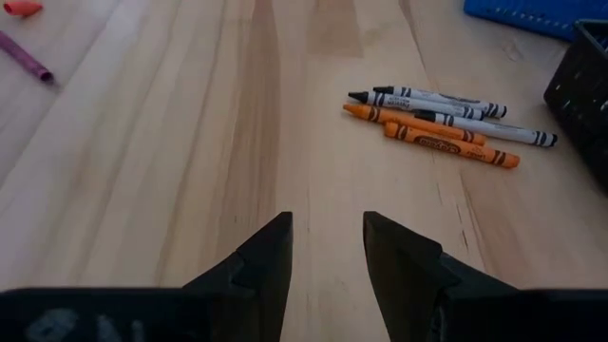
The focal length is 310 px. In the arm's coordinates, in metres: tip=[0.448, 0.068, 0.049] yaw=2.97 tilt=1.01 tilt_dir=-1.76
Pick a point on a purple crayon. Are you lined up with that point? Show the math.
Purple crayon: at (32, 66)
Spot straight below the gripper: (324, 275)
Error right in the image ≈ -0.199 m
Error up in the image ≈ 0.135 m
Image right, in the arm's axes = (cos(yaw), sin(yaw)) = (cos(2.97), sin(2.97)) = (-0.985, 0.171)
Image up, in the arm's axes = (-sin(yaw), cos(yaw)) = (-0.171, -0.985)
Move = error right · image right + error up · image up = -0.199 · (-0.985, 0.171) + 0.135 · (-0.171, -0.985) = (0.173, -0.167) m
Goal = tip + move = (0.448, 0.068) + (0.173, -0.167) = (0.621, -0.099) m
Distance to move = √(0.173² + (-0.167)²) = 0.240 m
Lined up (within 0.02 m)? 0.240 ≥ 0.02, so no
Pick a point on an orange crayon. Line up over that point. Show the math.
Orange crayon: at (499, 158)
Spot straight below the gripper: (324, 275)
Error right in the image ≈ 0.110 m
Error up in the image ≈ 0.071 m
Image right, in the arm's axes = (cos(yaw), sin(yaw)) = (cos(2.97), sin(2.97)) = (-0.985, 0.171)
Image up, in the arm's axes = (-sin(yaw), cos(yaw)) = (-0.171, -0.985)
Move = error right · image right + error up · image up = 0.110 · (-0.985, 0.171) + 0.071 · (-0.171, -0.985) = (-0.120, -0.051) m
Goal = tip + move = (0.448, 0.068) + (-0.120, -0.051) = (0.328, 0.017) m
Distance to move = √((-0.120)² + (-0.051)²) = 0.130 m
Lined up already (within 0.02 m)? 0.130 ≥ 0.02, so no
